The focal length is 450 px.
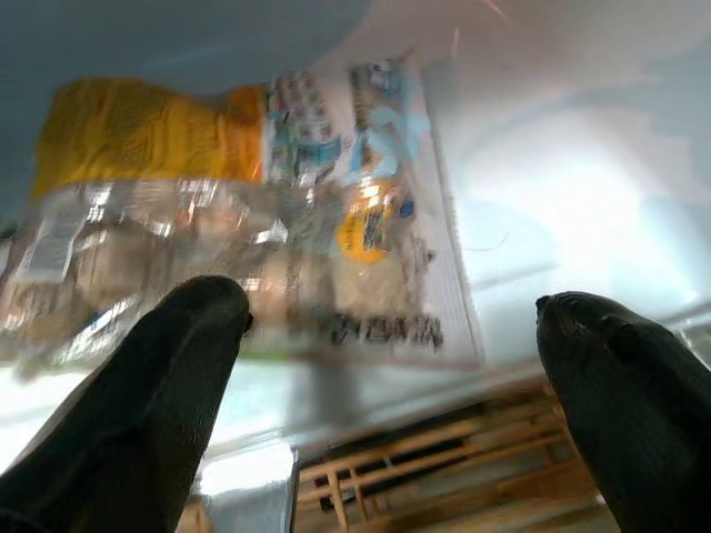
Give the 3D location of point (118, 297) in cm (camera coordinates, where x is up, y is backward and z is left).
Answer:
(-1.1, -13.8, 7.4)

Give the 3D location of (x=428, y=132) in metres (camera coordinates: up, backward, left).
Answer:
(0.052, -0.178, -0.029)

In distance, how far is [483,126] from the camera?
0.586 feet

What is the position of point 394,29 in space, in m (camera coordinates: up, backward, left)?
(0.111, -0.212, -0.018)

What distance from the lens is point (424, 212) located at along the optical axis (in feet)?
0.516

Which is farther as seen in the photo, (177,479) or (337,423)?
(337,423)

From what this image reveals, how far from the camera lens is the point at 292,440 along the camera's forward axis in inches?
5.47

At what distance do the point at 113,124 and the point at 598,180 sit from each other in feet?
0.584

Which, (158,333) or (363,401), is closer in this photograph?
(158,333)

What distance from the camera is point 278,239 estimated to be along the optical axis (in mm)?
147

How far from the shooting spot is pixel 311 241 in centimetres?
14.8

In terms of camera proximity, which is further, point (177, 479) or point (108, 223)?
point (108, 223)

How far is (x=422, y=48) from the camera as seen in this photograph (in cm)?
20.4

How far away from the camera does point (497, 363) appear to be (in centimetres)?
13.8

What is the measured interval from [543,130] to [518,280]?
0.212 feet

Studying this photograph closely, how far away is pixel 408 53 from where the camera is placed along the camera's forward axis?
20.4cm

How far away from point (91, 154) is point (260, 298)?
83 mm

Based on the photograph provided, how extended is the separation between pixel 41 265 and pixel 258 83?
0.120m

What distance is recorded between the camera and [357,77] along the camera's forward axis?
0.192 metres

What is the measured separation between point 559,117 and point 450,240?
0.068 m

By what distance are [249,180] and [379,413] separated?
3.51 inches
